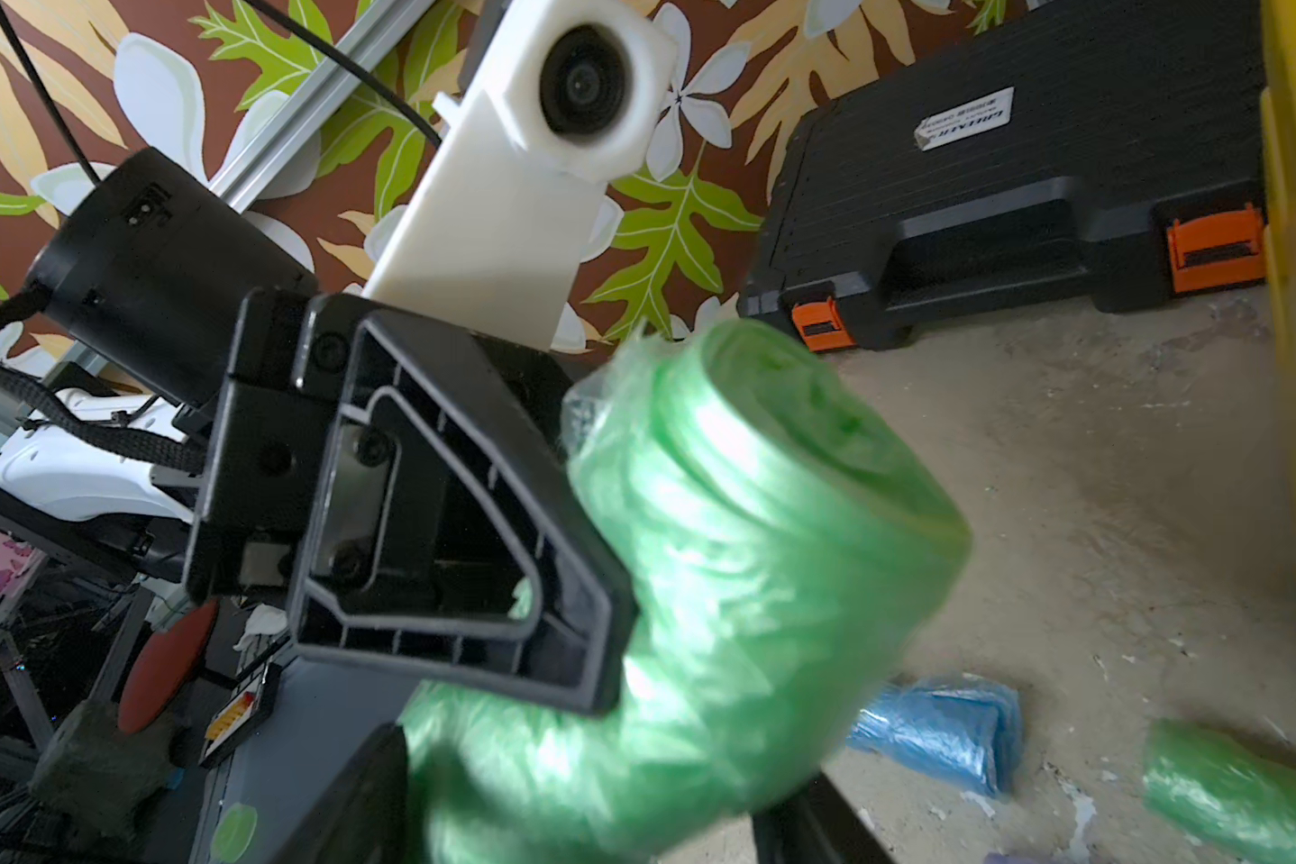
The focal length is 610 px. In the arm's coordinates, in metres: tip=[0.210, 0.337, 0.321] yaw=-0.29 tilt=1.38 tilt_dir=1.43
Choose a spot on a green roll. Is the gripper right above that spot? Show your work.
Green roll: at (786, 534)
Where the gripper would land: (579, 757)
Offset right in the image: about 0.048 m
Offset up in the image: about 0.000 m
Image right, in the arm's axes = (cos(yaw), sin(yaw)) = (cos(-0.29), sin(-0.29)) = (0.958, -0.286)
Image up, in the arm's axes = (-sin(yaw), cos(yaw)) = (0.286, 0.958)
Move = offset right * image right + offset up * image up = 0.048 * (0.958, -0.286) + 0.000 * (0.286, 0.958) = (0.046, -0.014) m
Target = tip + move = (0.210, 0.337) + (0.046, -0.014) = (0.256, 0.323) m
Distance to move = sqrt(0.046^2 + (-0.014)^2) = 0.048 m
Lined up (within 0.02 m)? 0.048 >= 0.02, so no
